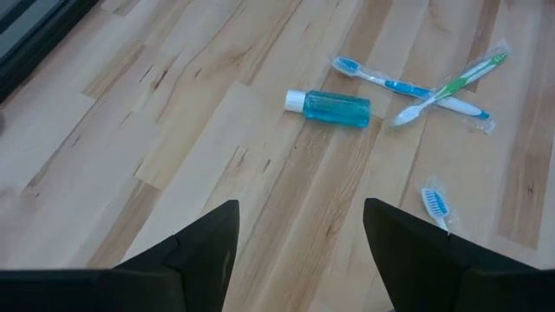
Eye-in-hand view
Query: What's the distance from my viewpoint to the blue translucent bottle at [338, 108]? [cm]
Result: 29.8 centimetres
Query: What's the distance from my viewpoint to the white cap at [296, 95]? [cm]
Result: 30.2 centimetres
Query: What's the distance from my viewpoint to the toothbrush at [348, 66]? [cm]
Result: 31.9 centimetres
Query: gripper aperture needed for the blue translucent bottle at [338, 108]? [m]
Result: 0.029 metres
